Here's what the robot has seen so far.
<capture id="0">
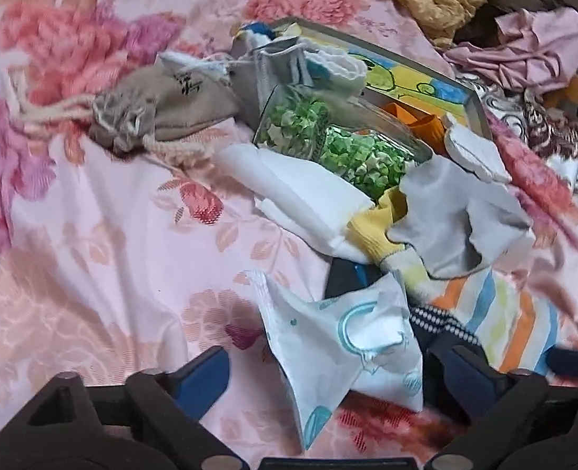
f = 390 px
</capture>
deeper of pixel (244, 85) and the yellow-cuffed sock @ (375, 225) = Pixel (244, 85).
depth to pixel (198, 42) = 44.8 centimeters.
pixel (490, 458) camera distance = 5.5 centimeters.
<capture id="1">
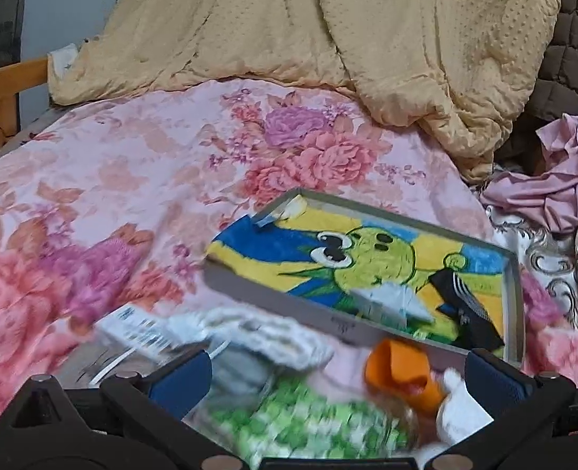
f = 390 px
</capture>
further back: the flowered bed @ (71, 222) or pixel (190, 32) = Pixel (190, 32).
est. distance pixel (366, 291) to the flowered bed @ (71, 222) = 33.8 centimeters.
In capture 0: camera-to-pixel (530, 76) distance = 62.0 centimeters.
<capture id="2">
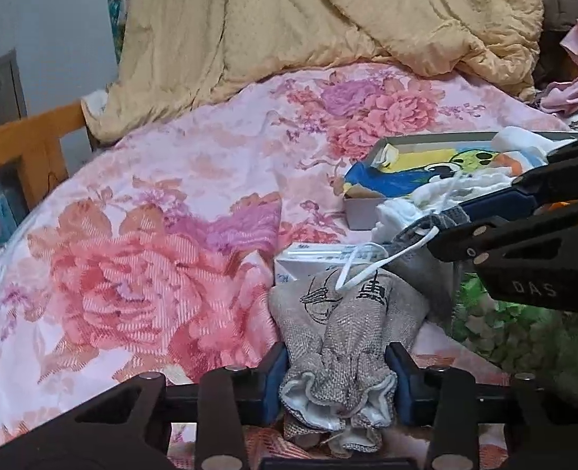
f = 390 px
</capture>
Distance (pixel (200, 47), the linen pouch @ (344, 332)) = 97.1 centimeters.
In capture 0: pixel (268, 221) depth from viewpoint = 22.4 centimeters.
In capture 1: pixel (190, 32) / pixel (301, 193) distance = 56.0 centimeters.
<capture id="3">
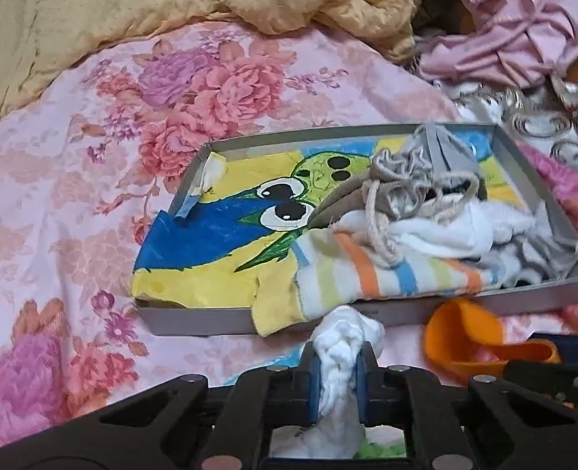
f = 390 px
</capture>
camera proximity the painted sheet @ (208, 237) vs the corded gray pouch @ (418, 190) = The corded gray pouch.
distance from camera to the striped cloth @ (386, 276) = 22.0 centimeters.
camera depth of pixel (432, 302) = 23.6 centimeters.
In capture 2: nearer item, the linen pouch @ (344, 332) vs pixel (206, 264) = The linen pouch @ (344, 332).
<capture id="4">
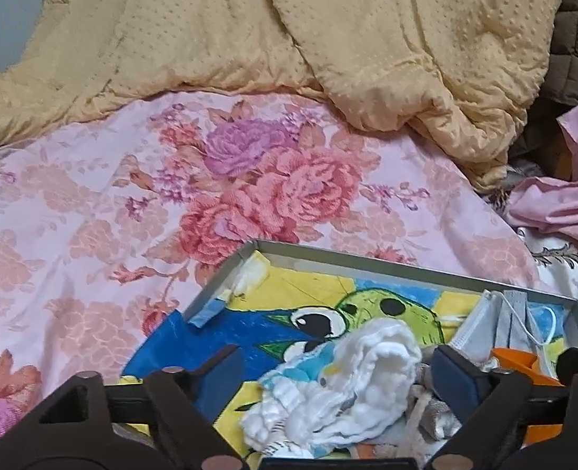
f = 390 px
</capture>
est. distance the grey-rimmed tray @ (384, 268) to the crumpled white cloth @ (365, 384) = 21.3 centimeters.
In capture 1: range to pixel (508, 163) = 81.0 centimeters.
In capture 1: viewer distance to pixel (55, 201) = 40.2 centimeters.
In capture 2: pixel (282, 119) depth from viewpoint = 66.7 centimeters.
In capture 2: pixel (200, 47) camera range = 91.6 centimeters.
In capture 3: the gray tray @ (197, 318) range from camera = 27.3 centimeters.
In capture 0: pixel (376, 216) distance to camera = 23.9 centimeters.
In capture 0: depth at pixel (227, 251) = 20.3 centimeters.
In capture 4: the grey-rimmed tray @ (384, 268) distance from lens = 38.1 centimeters.
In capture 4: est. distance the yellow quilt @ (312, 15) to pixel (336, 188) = 37.6 centimeters.
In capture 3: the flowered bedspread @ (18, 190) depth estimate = 40.2 centimeters.
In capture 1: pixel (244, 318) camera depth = 27.1 centimeters.
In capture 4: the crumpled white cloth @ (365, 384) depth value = 18.0 centimeters.
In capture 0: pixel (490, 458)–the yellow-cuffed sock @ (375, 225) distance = 19.2 centimeters.
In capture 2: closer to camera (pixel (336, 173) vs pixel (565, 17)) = Pixel (336, 173).
